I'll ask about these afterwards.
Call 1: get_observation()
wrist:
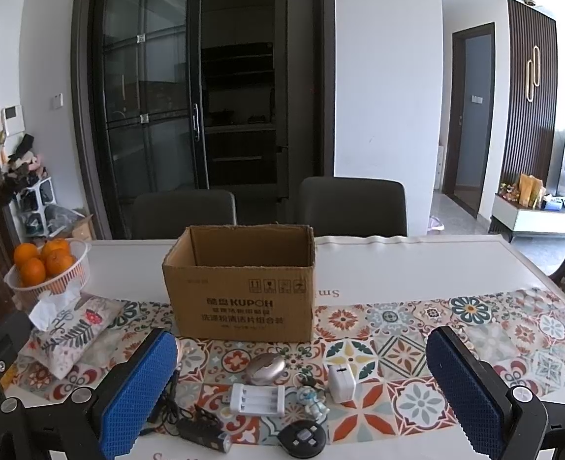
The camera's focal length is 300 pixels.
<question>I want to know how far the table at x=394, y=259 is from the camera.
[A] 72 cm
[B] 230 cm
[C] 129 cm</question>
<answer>[A] 72 cm</answer>
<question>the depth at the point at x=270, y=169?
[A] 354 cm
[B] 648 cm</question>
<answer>[A] 354 cm</answer>
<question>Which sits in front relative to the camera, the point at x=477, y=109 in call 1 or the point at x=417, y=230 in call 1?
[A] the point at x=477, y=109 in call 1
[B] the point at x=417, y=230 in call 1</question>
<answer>[B] the point at x=417, y=230 in call 1</answer>
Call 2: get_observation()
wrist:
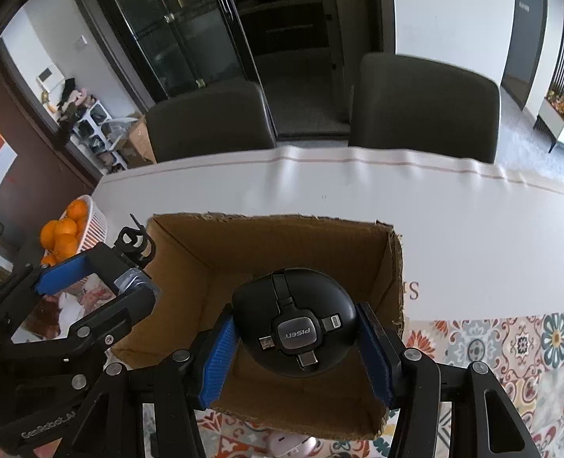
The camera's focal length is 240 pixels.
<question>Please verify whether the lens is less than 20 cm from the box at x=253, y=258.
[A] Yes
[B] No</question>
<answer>[B] No</answer>
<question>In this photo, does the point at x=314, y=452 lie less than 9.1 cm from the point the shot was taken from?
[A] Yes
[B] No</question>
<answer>[B] No</answer>
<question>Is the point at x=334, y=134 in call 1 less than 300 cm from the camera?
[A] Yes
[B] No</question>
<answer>[A] Yes</answer>
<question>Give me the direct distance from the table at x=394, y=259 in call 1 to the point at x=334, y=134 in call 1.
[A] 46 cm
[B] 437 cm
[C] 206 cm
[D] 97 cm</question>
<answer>[D] 97 cm</answer>
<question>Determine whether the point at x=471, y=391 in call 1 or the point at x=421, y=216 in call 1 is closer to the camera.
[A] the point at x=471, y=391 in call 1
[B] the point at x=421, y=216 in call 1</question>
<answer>[A] the point at x=471, y=391 in call 1</answer>
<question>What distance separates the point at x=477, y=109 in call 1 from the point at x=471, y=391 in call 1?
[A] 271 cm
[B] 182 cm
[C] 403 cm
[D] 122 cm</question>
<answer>[C] 403 cm</answer>
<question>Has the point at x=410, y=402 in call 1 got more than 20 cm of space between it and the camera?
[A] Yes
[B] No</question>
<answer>[A] Yes</answer>
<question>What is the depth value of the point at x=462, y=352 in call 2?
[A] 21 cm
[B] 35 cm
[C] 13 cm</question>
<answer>[A] 21 cm</answer>
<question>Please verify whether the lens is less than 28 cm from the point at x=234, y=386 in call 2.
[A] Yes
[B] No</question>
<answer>[A] Yes</answer>
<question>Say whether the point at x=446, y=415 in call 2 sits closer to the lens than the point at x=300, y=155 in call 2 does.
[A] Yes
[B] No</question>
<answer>[A] Yes</answer>
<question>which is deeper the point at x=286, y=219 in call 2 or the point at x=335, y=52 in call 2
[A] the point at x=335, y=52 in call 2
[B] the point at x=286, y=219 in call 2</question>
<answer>[A] the point at x=335, y=52 in call 2</answer>
